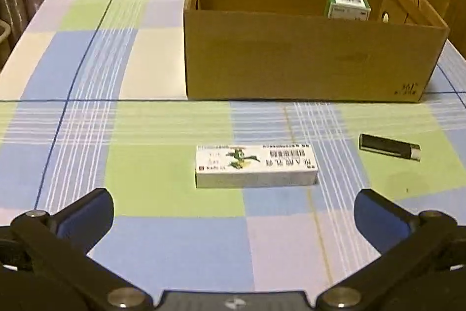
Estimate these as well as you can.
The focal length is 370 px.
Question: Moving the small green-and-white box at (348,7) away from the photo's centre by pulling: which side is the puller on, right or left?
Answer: Right

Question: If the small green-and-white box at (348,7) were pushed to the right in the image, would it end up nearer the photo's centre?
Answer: No

